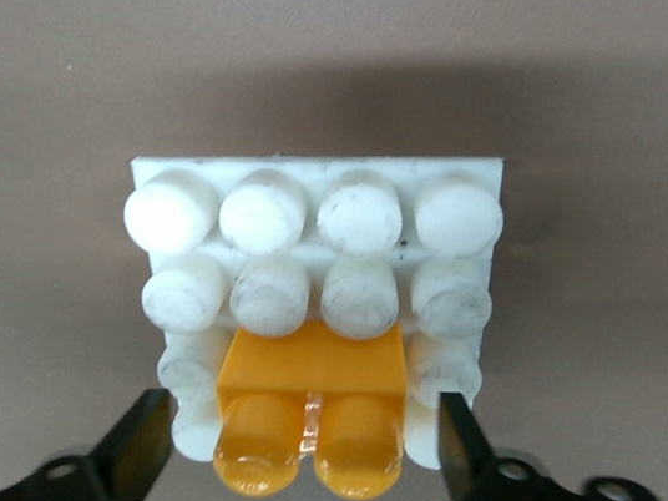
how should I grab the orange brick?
Gently pinch its left and right sides
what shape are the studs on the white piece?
Short round cylinders
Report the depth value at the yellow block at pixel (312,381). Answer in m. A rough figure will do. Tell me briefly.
0.15 meters.
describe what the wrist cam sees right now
Looking down at a white studded toy brick on a plain brownish-grey surface, with a smaller yellow-orange brick on its near side. Two dark gripper fingers come in from the bottom corners, on either side of the bricks. There's a soft shadow on the surface beyond the white brick.
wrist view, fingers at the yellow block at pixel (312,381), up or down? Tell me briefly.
Up.
